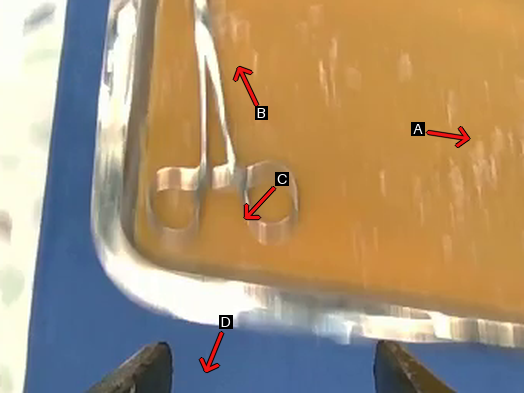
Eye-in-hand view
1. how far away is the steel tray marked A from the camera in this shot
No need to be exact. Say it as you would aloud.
twenty-four centimetres
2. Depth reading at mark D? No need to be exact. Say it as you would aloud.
twenty-seven centimetres
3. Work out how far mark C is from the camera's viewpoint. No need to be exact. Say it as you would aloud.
twenty-six centimetres
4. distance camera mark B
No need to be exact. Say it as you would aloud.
twenty-five centimetres
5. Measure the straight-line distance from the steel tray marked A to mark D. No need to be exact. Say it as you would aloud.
fifteen centimetres
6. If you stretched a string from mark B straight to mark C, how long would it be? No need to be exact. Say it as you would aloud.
six centimetres
